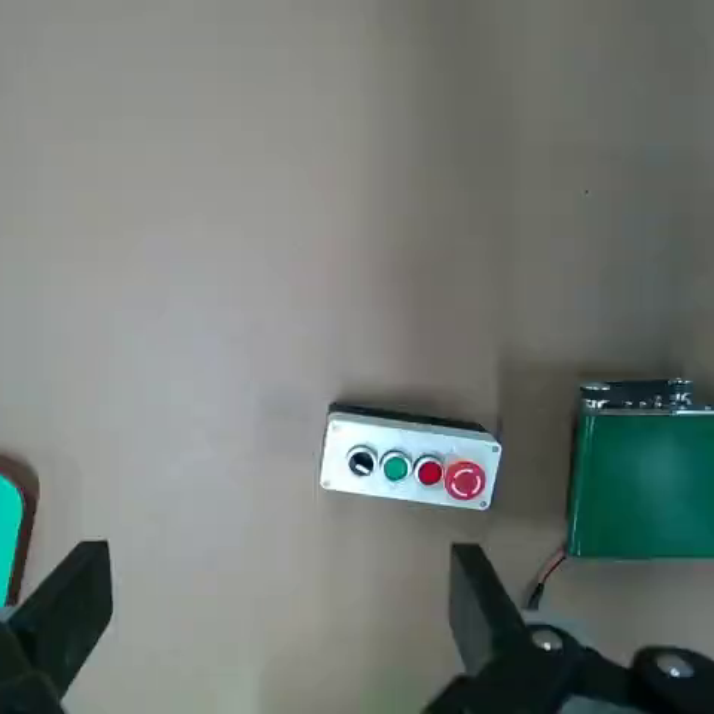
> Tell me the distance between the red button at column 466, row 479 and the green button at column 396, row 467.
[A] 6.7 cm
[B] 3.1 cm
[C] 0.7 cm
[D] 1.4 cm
[A]
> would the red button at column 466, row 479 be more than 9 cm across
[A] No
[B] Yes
[A]
